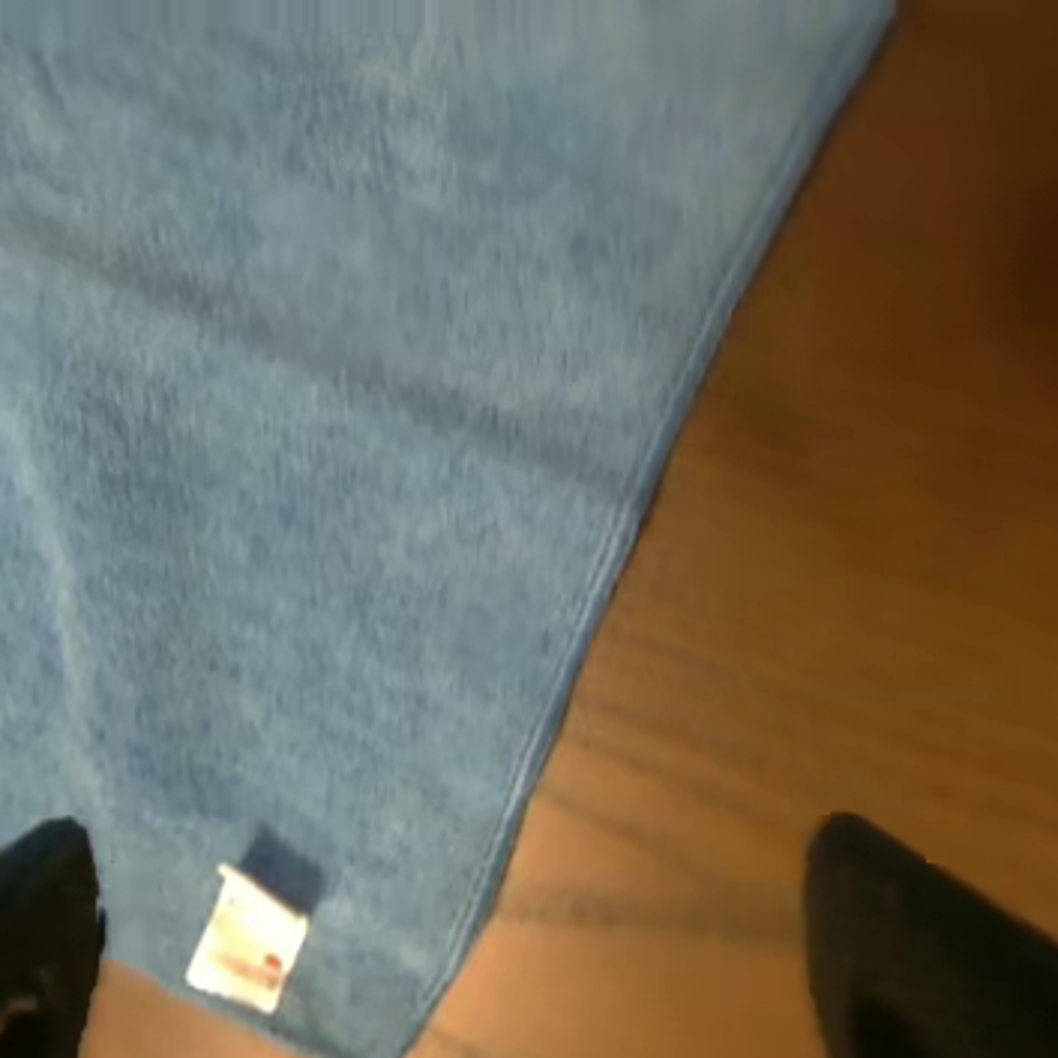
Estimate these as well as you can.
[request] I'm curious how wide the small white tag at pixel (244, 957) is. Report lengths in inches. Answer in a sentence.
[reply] For the small white tag at pixel (244, 957), the width is 0.9 inches.
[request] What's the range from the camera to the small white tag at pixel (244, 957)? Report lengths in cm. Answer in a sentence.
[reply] In this image, the depth of the small white tag at pixel (244, 957) is roughly 22.5 centimeters.
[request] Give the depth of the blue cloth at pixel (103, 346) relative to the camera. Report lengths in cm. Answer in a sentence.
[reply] The blue cloth at pixel (103, 346) sits 20.4 centimeters from the camera.
